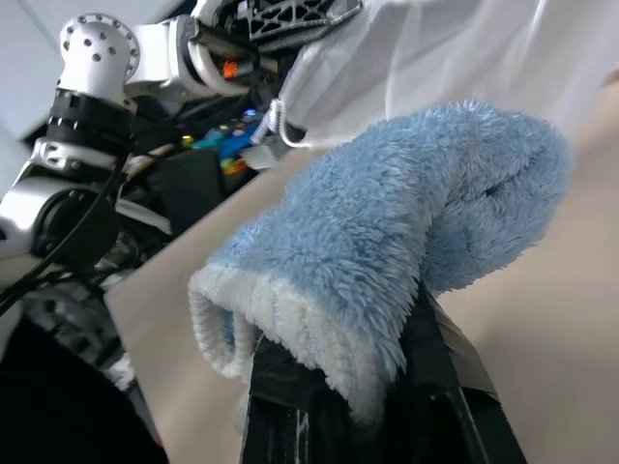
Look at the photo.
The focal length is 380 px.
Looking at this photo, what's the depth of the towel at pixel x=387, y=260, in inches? Its depth is about 2.4 in.
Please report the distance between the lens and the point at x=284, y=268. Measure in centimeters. The point at x=284, y=268 sits about 6.2 cm away.
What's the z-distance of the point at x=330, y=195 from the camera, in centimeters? 7.0 cm from the camera.
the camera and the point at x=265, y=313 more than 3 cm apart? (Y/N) Y.
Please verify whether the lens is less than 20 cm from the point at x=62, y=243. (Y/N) N.
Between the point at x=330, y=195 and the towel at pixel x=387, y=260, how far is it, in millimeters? Close to 17 mm.
